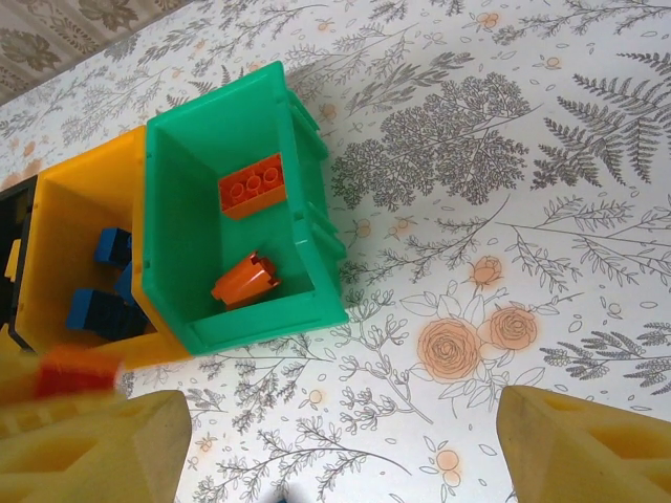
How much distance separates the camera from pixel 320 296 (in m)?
0.252

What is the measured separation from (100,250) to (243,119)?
176 millimetres

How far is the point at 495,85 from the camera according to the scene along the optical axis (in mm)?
304

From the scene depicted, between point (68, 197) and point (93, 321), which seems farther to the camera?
point (68, 197)

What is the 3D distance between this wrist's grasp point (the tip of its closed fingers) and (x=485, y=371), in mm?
184

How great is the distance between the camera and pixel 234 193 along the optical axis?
1.108 feet

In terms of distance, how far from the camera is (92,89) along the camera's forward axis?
50.5 centimetres

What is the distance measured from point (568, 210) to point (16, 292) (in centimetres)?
40.6

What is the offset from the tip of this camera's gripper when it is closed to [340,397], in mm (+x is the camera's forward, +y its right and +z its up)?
(184, 0, -64)

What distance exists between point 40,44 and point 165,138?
401 millimetres

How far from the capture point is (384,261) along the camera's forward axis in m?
0.295

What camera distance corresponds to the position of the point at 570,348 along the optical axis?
236 mm

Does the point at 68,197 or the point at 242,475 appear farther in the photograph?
the point at 68,197

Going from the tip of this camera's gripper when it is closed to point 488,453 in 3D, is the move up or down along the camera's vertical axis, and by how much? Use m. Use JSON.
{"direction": "down", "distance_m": 0.082}

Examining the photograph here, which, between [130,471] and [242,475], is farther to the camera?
[242,475]

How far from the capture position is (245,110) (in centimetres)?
30.9

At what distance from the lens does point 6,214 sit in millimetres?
383

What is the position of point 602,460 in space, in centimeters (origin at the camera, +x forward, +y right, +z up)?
(6.0, 3.9, -3.1)

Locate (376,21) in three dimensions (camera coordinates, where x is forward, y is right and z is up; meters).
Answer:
(0.366, 0.034, 0.207)

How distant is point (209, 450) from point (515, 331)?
0.233 m

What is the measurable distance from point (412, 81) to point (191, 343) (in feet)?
0.868

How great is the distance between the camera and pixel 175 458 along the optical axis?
0.087 m

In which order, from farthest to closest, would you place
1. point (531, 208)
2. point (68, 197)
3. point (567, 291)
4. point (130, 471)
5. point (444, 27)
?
point (68, 197)
point (444, 27)
point (531, 208)
point (567, 291)
point (130, 471)

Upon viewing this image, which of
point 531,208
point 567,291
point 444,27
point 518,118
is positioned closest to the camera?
point 567,291

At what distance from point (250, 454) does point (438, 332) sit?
15.9 centimetres

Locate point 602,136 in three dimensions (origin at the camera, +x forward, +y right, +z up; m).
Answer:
(0.265, 0.172, 0.075)

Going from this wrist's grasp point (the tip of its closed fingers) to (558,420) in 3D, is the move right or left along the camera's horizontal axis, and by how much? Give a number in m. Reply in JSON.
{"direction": "right", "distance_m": 0.038}
